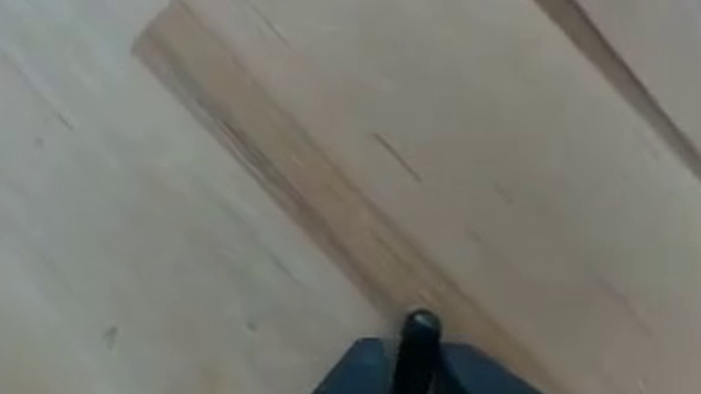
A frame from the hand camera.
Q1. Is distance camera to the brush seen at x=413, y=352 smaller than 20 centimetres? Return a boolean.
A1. true

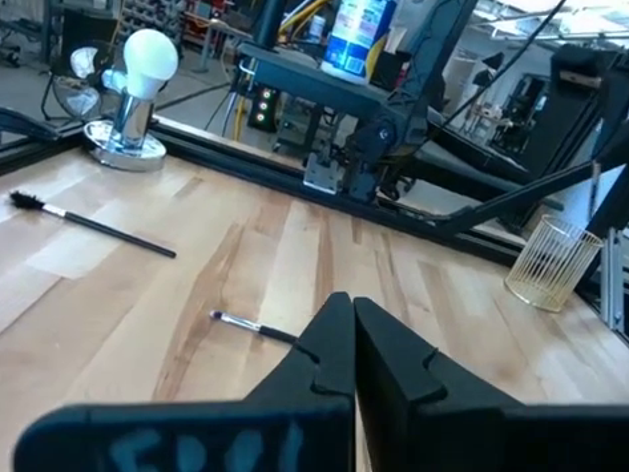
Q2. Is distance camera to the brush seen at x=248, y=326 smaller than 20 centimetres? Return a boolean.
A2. false

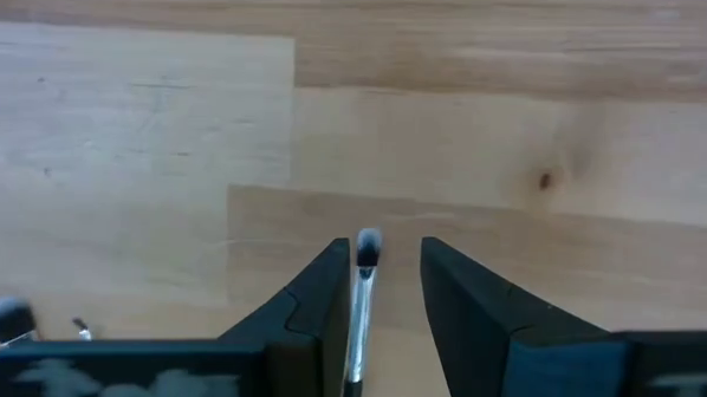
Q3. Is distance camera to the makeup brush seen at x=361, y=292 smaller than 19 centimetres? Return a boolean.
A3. true

